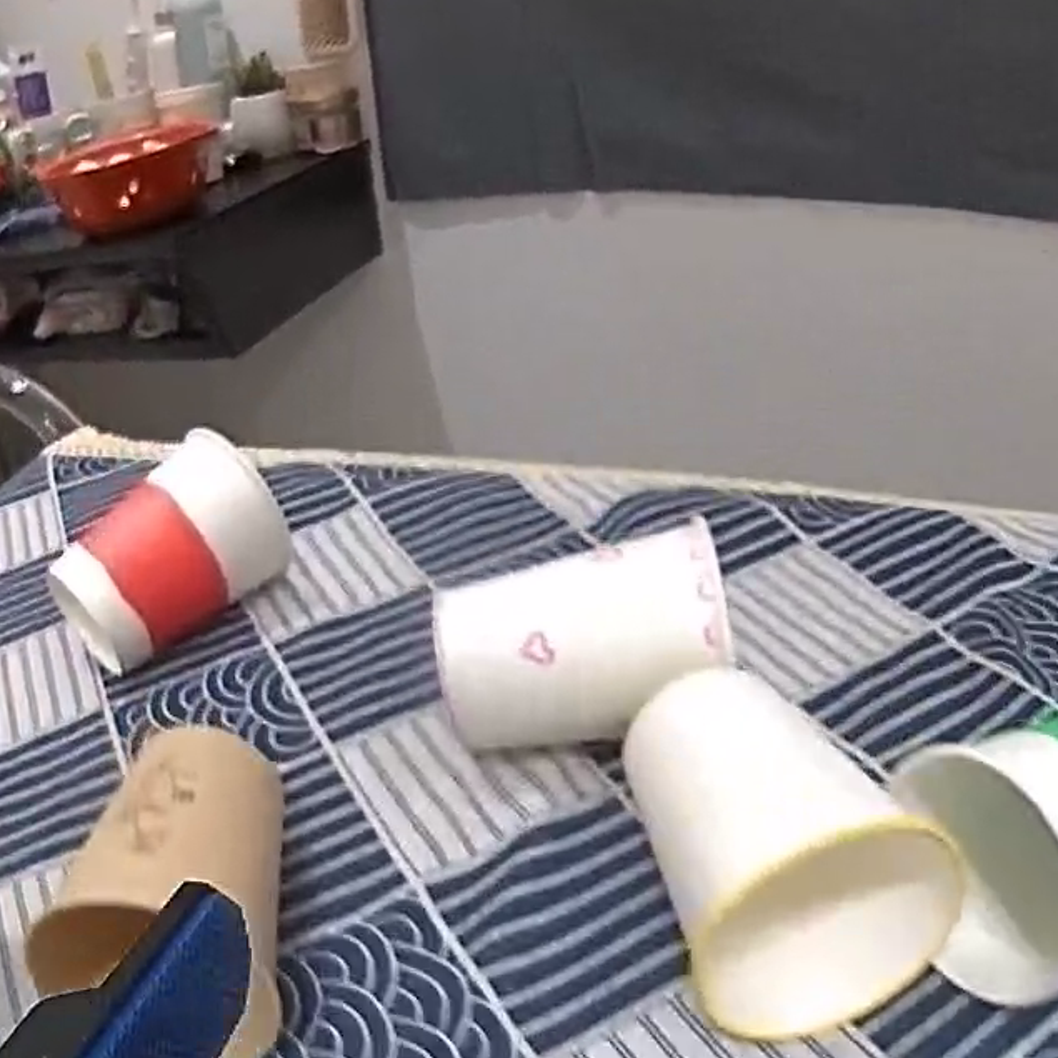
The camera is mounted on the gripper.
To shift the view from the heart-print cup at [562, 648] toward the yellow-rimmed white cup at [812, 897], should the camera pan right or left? Right.
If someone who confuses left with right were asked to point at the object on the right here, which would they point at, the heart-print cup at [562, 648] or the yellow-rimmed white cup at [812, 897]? The heart-print cup.
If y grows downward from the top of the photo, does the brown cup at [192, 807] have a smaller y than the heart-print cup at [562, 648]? No.
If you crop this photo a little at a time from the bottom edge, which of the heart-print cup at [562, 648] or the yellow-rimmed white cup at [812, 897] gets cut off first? The yellow-rimmed white cup.
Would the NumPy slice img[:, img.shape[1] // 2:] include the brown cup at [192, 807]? No.
